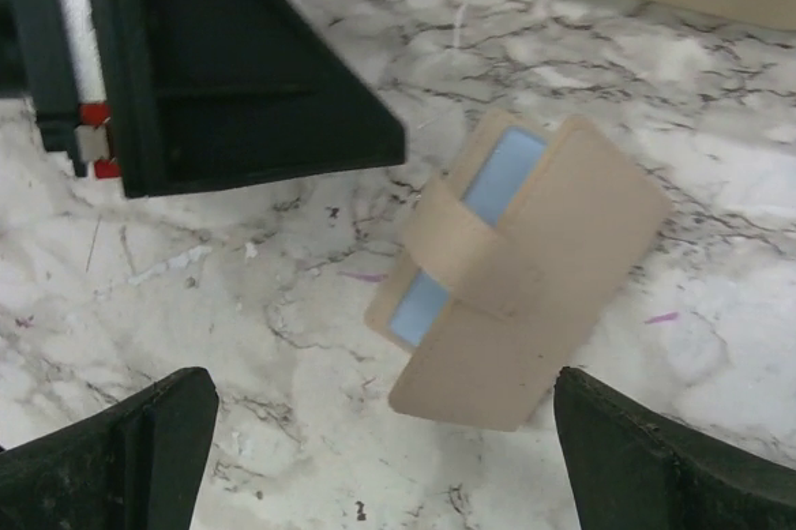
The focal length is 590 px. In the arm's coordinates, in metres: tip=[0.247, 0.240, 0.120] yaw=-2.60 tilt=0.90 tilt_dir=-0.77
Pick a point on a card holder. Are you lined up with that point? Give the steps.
Card holder: at (529, 232)
Spot straight below the gripper: (471, 345)
Error right in the picture ≈ 0.031 m
Error up in the picture ≈ 0.042 m
Picture right, in the arm's axes = (cos(yaw), sin(yaw)) = (cos(-2.60), sin(-2.60)) = (-0.857, -0.516)
Picture up, in the arm's axes = (-sin(yaw), cos(yaw)) = (0.516, -0.857)
Move = error right × picture right + error up × picture up = 0.031 × (-0.857, -0.516) + 0.042 × (0.516, -0.857) = (-0.005, -0.052) m
New position = tip + move = (0.247, 0.240) + (-0.005, -0.052) = (0.242, 0.188) m
Length of the move = √((-0.005)² + (-0.052)²) = 0.052 m
Lined up (within 0.02 m)? 0.052 ≥ 0.02, so no
